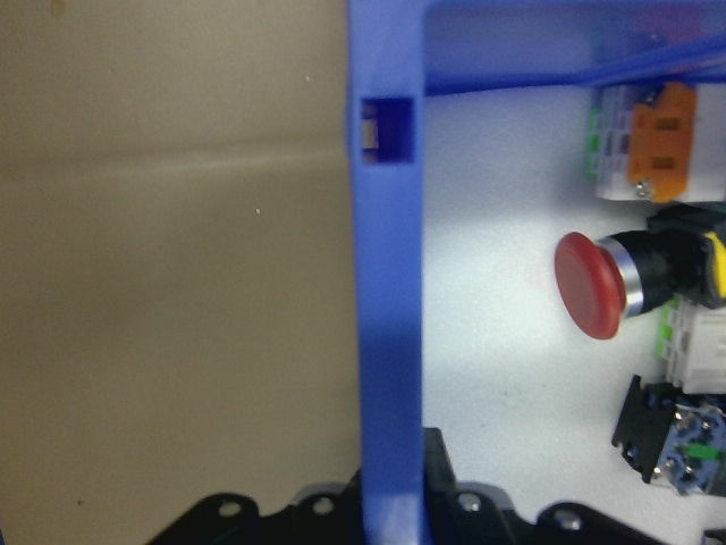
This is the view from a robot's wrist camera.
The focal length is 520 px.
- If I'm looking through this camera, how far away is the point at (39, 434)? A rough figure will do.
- Approximately 29 cm
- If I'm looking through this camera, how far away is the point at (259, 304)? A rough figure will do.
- Approximately 28 cm
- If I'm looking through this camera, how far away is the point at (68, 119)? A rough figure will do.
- Approximately 26 cm
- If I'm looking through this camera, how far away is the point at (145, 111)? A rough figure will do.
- Approximately 26 cm
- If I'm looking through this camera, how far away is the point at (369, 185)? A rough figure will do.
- Approximately 9 cm
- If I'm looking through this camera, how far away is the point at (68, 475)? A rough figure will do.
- Approximately 30 cm
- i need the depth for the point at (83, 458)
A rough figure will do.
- Approximately 30 cm
